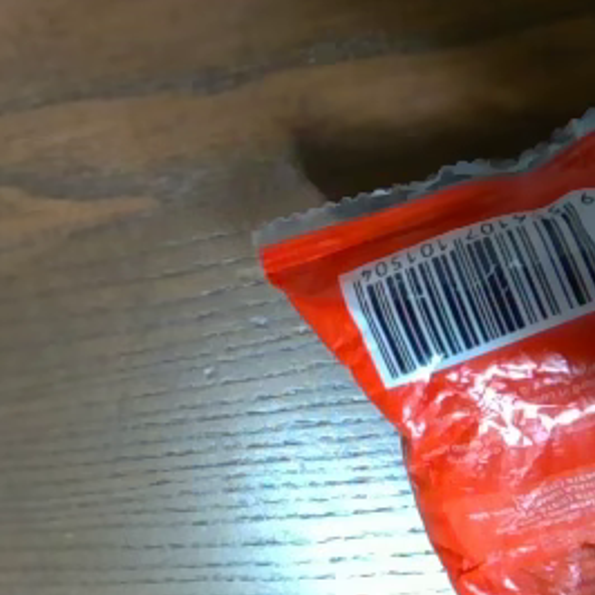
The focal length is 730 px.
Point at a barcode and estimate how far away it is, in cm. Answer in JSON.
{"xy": [515, 274], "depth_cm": 11.2}
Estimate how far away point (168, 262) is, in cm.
16.2
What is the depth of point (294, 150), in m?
0.15
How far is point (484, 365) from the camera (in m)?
0.12
